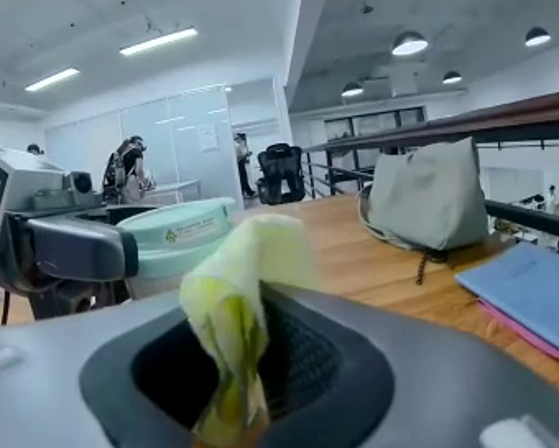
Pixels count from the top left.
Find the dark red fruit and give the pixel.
I can't spot any dark red fruit.

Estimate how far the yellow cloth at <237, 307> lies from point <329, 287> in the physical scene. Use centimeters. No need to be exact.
roughly 33 cm

